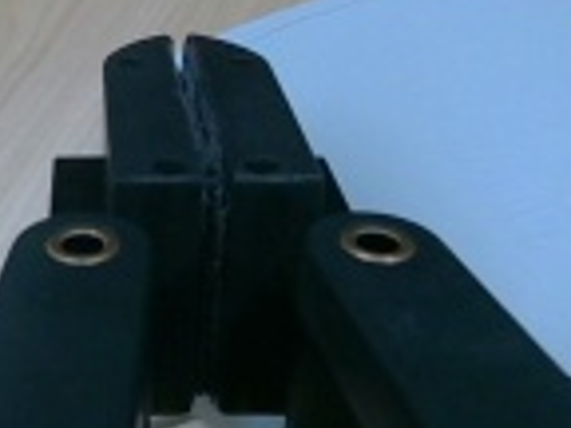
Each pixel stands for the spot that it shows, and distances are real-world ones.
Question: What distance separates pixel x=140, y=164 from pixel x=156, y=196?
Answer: 0.4 centimeters

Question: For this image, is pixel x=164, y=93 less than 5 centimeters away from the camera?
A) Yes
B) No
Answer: B

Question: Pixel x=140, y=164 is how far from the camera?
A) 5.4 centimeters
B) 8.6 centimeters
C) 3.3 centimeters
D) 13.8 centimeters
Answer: B

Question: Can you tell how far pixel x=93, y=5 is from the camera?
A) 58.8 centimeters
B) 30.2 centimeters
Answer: B

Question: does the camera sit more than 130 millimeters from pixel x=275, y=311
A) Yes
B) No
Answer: B

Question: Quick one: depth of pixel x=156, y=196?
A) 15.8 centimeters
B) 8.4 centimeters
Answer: B

